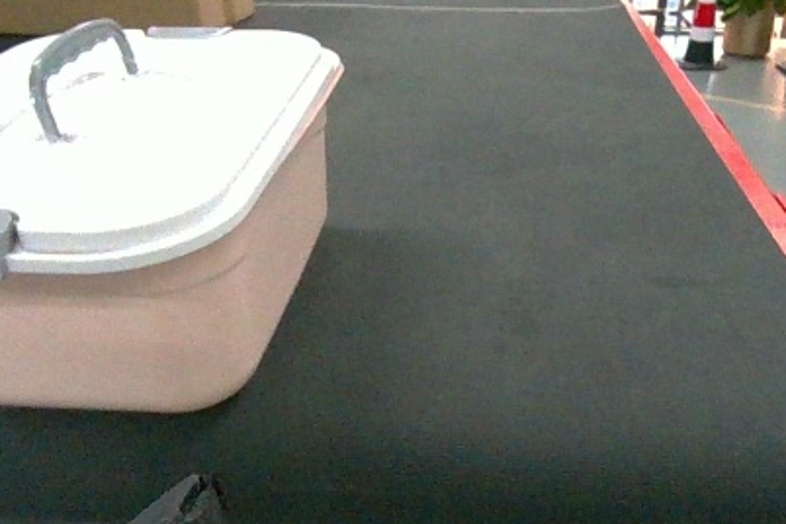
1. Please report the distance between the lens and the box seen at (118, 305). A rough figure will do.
Depth: 408 millimetres.
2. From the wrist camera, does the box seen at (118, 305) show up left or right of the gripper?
Confirmed: left.
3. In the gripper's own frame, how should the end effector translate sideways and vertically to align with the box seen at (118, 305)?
Move the gripper 193 millimetres left and 128 millimetres down.
